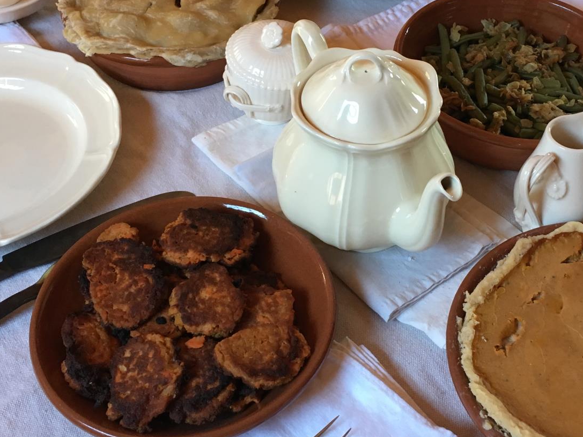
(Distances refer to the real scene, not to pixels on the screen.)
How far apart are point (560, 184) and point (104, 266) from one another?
0.45 meters

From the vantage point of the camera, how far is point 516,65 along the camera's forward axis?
897 millimetres

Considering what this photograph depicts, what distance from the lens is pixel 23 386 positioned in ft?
2.25

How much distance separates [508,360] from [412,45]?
18.3 inches

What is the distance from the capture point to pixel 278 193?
2.54 feet

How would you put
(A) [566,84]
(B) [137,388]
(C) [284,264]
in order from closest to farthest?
(B) [137,388], (C) [284,264], (A) [566,84]

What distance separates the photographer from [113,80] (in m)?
1.00

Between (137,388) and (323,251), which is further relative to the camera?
(323,251)

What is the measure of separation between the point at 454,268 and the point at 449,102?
0.22 meters

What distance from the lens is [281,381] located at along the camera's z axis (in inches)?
24.2

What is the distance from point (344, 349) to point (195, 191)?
288 millimetres

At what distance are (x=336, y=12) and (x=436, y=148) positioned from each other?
46 cm

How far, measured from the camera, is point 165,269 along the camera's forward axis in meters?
0.72

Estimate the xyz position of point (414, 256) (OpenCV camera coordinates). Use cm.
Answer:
(13, 4, 75)

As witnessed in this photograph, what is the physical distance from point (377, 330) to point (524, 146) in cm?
26

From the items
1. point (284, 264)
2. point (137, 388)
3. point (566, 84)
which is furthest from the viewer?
point (566, 84)

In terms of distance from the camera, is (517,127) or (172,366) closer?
(172,366)

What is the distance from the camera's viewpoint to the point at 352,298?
740mm

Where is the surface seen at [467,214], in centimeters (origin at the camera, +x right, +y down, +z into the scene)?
(20, 0, 79)

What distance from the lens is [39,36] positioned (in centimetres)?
107

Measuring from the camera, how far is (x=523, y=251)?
67 cm

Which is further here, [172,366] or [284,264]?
[284,264]

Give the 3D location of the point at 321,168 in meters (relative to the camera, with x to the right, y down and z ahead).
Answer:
(0.03, -0.05, 0.69)
